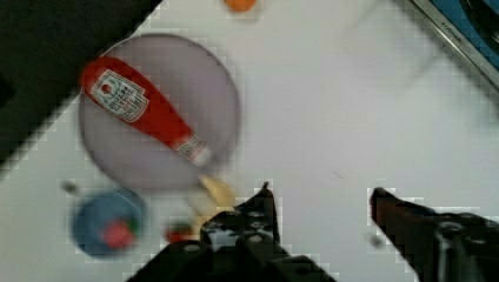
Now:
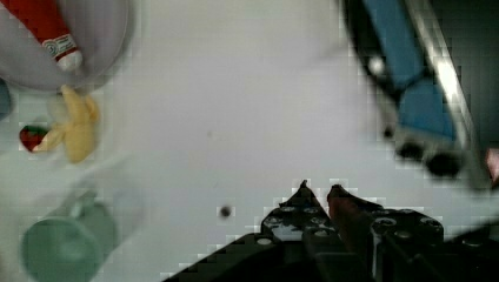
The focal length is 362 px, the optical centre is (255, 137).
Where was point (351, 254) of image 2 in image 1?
on the gripper
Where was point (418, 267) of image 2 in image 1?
on the gripper
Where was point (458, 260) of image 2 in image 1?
on the gripper
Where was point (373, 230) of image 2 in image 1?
on the gripper
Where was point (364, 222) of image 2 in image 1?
on the gripper
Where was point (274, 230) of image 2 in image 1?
on the gripper
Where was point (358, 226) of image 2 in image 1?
on the gripper
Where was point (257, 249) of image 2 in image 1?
on the gripper
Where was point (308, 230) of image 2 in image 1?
on the gripper
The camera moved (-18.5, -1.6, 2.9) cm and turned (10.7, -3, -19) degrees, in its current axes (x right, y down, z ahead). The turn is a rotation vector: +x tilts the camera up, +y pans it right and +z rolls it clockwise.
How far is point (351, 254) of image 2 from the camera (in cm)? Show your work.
Same point in image 1: it moves with the camera, so can't triangulate
Estimated depth ≈ 9.2 cm
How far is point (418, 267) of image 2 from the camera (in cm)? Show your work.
Same point in image 1: it moves with the camera, so can't triangulate
Estimated depth ≈ 8.4 cm
